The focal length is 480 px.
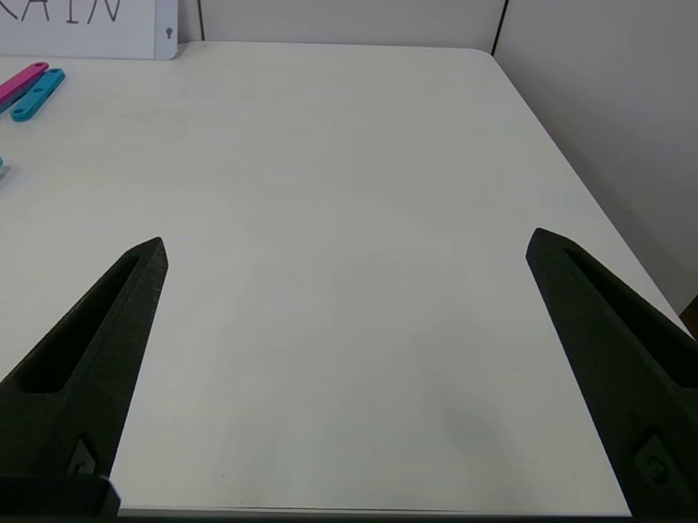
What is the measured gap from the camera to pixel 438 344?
275mm

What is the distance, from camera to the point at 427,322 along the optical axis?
287 millimetres

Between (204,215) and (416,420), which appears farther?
(204,215)

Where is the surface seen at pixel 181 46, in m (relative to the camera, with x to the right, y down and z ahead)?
(-0.223, -0.286, 0.612)

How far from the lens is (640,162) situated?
46.5 centimetres

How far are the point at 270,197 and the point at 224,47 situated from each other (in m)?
0.352

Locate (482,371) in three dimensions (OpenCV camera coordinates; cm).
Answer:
(7.2, 6.0, 26.4)

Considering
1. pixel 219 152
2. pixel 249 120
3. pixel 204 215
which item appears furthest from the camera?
pixel 249 120

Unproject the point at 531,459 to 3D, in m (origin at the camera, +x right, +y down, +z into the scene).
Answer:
(0.085, 0.093, 0.227)

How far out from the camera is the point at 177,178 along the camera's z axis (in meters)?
0.386

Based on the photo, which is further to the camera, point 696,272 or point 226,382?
point 696,272

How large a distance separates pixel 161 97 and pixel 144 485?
421 millimetres

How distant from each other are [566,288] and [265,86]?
1.615 feet

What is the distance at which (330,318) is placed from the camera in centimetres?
28.3

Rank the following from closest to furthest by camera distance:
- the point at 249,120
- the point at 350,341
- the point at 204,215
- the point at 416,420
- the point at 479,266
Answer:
the point at 416,420 → the point at 350,341 → the point at 479,266 → the point at 204,215 → the point at 249,120

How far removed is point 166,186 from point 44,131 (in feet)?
0.540

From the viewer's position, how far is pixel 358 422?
23.3 centimetres

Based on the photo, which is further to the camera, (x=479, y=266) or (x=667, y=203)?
(x=667, y=203)

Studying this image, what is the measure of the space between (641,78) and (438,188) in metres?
0.226

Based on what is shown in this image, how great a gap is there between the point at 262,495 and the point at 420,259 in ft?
0.609

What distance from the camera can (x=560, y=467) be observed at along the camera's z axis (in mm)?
225

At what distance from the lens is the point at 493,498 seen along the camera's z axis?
0.211m

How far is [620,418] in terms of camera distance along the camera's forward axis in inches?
3.67
